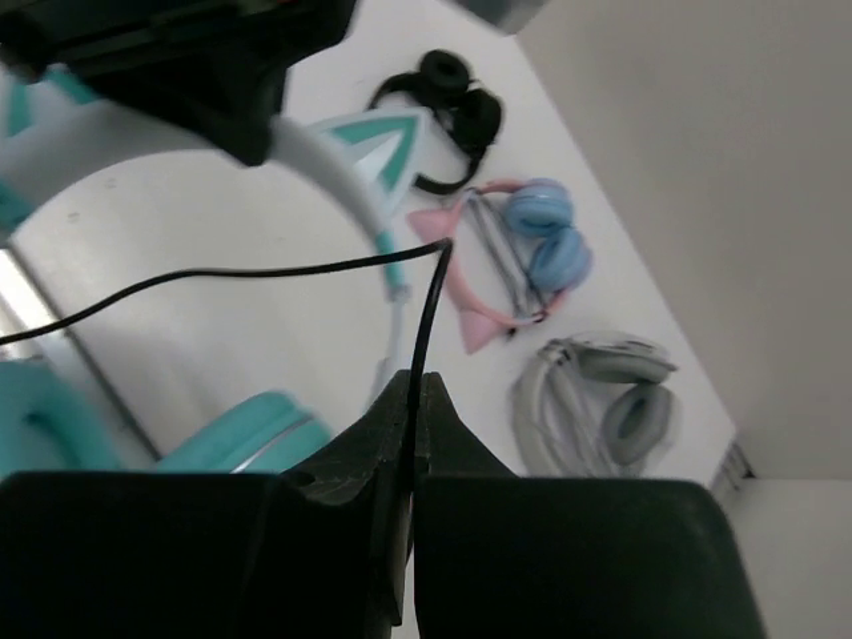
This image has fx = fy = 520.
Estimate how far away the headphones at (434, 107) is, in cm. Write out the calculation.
True span: about 13.8 cm
Edge pixels: (410, 72), (476, 170)
Span in the image = sqrt((476 - 410)^2 + (170 - 72)^2) = 118 px
Distance = focal length * true span / span in the image = 520 * 13.8 / 118 = 60.8 cm
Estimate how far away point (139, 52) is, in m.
0.141
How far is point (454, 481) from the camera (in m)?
0.034
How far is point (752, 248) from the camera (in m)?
0.700
